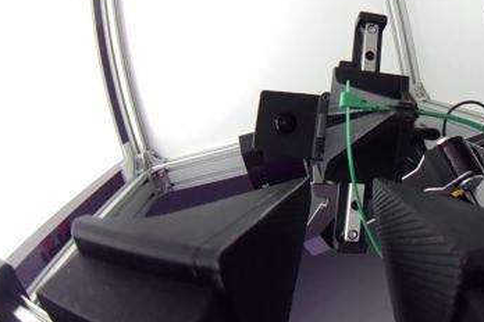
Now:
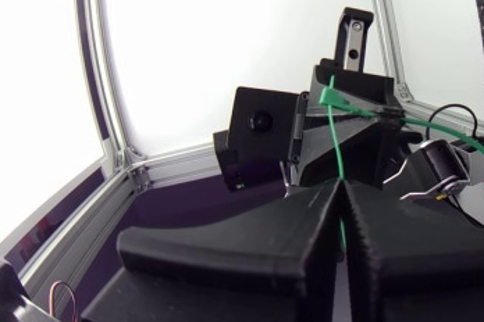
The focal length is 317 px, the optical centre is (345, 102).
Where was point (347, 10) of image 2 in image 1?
[361, 14]
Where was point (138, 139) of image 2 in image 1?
[157, 142]
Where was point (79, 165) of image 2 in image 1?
[100, 169]
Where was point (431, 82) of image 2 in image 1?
[446, 81]
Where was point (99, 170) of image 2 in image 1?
[119, 173]
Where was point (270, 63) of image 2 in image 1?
[287, 66]
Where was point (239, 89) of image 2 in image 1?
[264, 93]
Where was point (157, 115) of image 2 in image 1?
[177, 119]
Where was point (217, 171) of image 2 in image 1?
[240, 172]
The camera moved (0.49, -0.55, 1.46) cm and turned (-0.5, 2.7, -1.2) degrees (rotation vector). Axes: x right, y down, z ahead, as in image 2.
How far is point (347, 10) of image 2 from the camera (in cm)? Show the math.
In image 1: (361, 14)
Lens distortion: small
With the camera's turn undone = (361, 14) rotated by (0.5, -2.7, 1.2) degrees = (348, 11)
Disparity in x = 348 − 347 = 1 px, too small to triangulate
Depth by eye ≈ 20.4 cm
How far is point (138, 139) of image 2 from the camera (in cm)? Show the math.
In image 1: (157, 142)
Lens distortion: too large to triangulate
Depth by eye ≈ 69.1 cm
